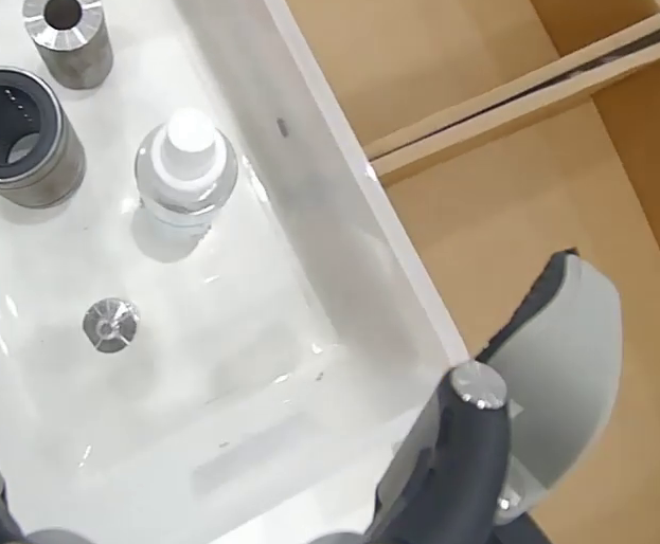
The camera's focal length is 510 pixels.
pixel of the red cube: red cube not visible
direct distance the bearing seen at (11, 137)–pixel (74, 169): 4.4 cm
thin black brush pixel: not visible
pixel (302, 527) z distance from camera: 28.5 cm
